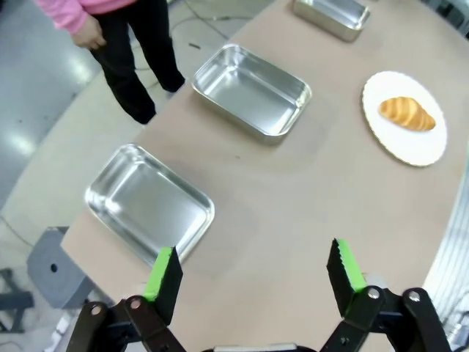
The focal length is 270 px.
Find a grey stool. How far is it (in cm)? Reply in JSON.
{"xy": [61, 281], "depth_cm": 79.1}
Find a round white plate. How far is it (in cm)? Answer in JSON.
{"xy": [418, 148], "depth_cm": 44.6}
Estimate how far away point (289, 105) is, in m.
0.474
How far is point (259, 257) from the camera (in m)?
0.403
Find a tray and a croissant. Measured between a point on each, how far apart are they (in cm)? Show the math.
Tray: pixel (256, 94), depth ≈ 47.9 cm
Croissant: pixel (403, 110), depth ≈ 43.8 cm
Gap in the image plane ≈ 29.2 cm
Depth gap = 47.9 - 43.8 = 4.1 cm
Distance = sqrt(gap in the image plane^2 + depth gap^2) = sqrt(29.2^2 + 4.1^2) = 29.5 cm
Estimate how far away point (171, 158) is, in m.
0.444
